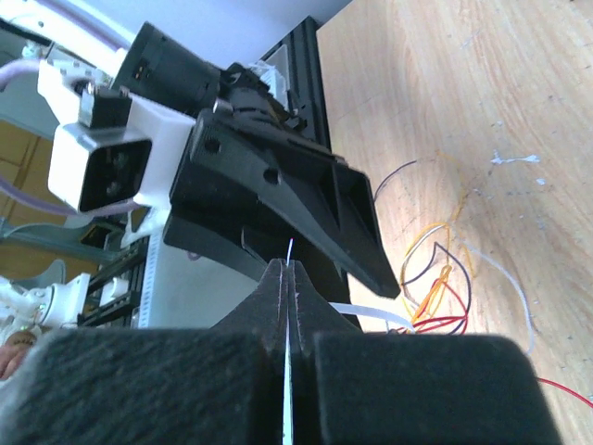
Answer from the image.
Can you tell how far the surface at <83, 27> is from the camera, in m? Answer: approx. 0.292 m
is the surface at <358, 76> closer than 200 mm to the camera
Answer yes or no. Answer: no
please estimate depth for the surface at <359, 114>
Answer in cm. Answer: approx. 49.8 cm
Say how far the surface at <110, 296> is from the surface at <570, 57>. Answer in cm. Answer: approx. 95.0 cm
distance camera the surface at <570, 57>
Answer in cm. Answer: approx. 32.7 cm
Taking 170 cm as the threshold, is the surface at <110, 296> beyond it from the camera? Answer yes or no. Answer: no
